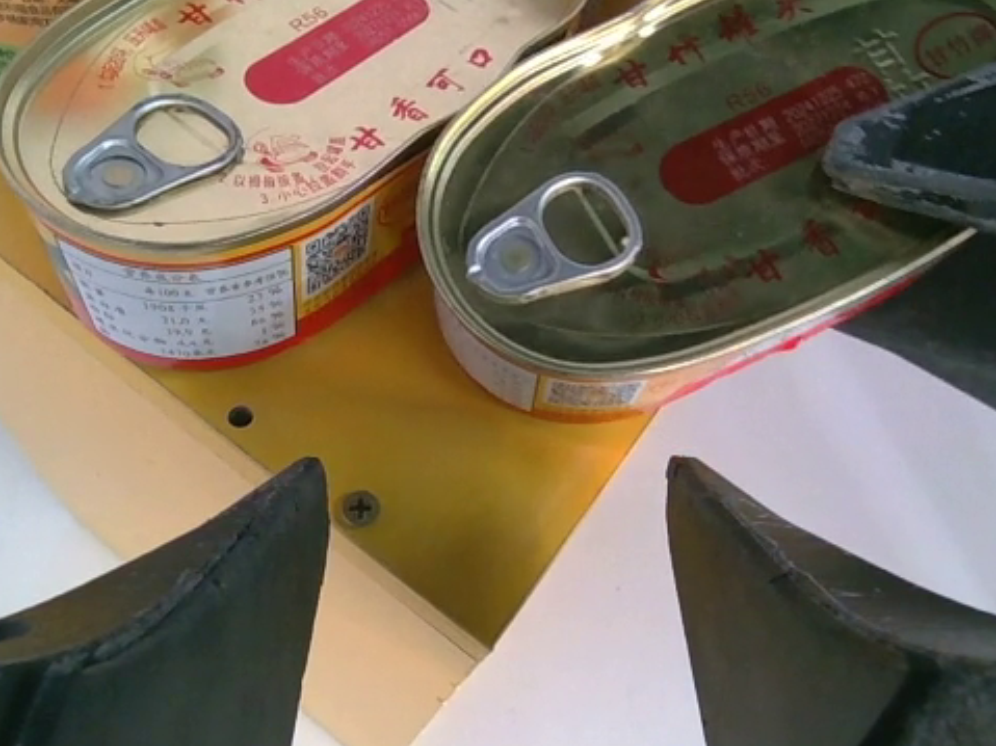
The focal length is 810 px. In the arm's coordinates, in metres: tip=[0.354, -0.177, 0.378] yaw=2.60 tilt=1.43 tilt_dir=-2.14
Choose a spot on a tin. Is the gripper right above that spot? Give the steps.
Tin: at (213, 134)
Spot straight below the gripper: (478, 520)
Error right in the picture ≈ -0.057 m
Error up in the picture ≈ 0.057 m
Picture right, in the arm's axes = (cos(yaw), sin(yaw)) = (cos(2.60), sin(2.60)) = (-0.857, 0.516)
Picture up, in the arm's axes = (-sin(yaw), cos(yaw)) = (-0.516, -0.857)
Move = error right · picture right + error up · picture up = -0.057 · (-0.857, 0.516) + 0.057 · (-0.516, -0.857) = (0.019, -0.078) m
Goal = tip + move = (0.354, -0.177) + (0.019, -0.078) = (0.373, -0.255) m
Length of the move = √(0.019² + (-0.078)²) = 0.080 m
Lined up (within 0.02 m)? 0.080 ≥ 0.02, so no
